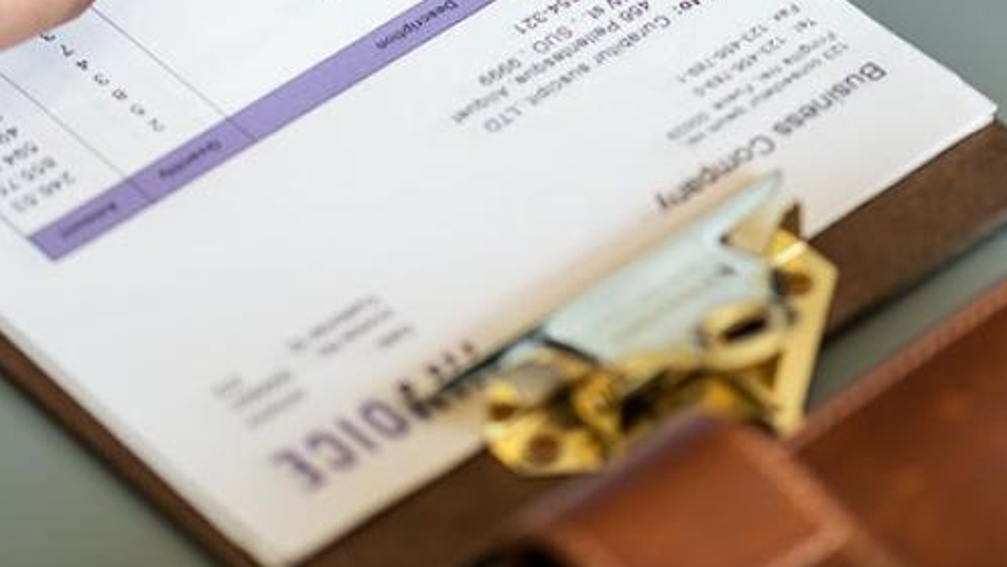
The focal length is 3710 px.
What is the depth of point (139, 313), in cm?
62.8
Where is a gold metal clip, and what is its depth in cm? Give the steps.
Position in the image: (668, 342)
Endpoints: (490, 444), (827, 261)
Size in the image = √((827 - 490)² + (444 - 261)²) = 383 px
True size ≈ 6.3 cm
Distance = focal length × true size / size in the image = 3710 × 6.3 / 383 = 61.0 cm
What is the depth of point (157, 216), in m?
0.641
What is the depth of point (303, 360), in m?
0.618
